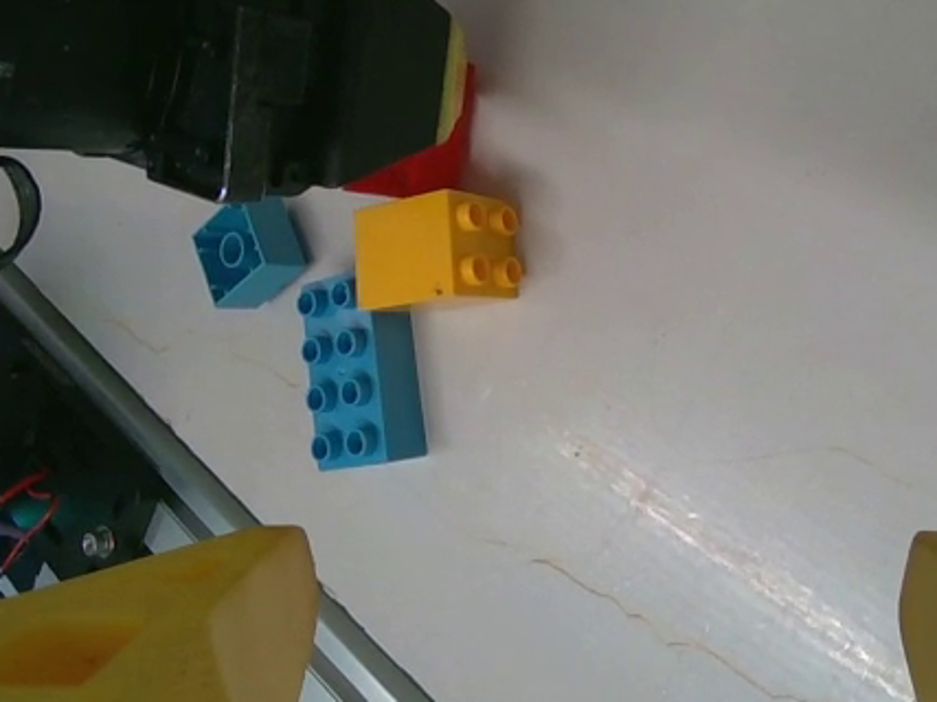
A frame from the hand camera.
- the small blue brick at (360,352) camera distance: 28.0 centimeters
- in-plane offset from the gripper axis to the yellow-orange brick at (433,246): 5.1 centimeters left, 3.7 centimeters down
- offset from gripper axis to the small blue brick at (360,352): 8.0 centimeters left, 7.9 centimeters down
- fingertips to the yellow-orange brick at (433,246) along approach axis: 15.9 centimeters
